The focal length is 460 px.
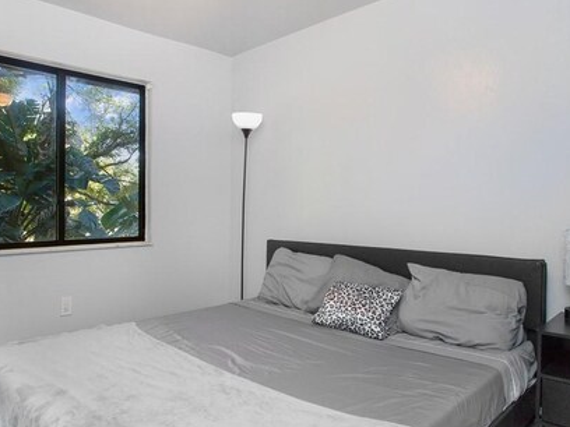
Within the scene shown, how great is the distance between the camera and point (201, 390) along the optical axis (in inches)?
65.6

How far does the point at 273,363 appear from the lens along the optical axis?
2.01 m

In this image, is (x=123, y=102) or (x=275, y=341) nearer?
(x=275, y=341)

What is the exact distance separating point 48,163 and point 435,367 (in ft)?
9.44

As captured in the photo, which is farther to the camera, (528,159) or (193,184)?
(193,184)

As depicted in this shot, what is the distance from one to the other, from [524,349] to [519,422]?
13.8 inches

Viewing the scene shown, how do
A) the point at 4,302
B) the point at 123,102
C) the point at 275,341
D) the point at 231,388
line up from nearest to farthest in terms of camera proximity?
the point at 231,388
the point at 275,341
the point at 4,302
the point at 123,102

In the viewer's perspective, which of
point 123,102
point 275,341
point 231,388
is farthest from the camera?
point 123,102

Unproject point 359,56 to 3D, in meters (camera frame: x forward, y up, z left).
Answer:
(3.27, 1.10, -0.52)

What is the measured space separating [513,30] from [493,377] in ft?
6.05

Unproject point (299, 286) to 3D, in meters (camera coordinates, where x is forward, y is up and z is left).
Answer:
(3.02, -0.48, -0.09)

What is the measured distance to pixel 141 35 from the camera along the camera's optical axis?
3.63 meters

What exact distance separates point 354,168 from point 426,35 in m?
0.96

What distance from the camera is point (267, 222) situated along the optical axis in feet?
12.9

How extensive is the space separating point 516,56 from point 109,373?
2.57m

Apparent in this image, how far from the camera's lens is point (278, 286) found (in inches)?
124

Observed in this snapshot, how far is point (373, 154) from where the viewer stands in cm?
320

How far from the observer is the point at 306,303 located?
2.94 meters

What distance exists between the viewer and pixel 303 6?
320 centimetres

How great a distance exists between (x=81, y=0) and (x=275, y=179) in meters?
1.88

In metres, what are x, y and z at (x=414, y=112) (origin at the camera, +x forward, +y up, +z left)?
(2.98, 0.65, -0.82)

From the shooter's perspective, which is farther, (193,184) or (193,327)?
(193,184)

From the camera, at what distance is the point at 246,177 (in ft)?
13.4
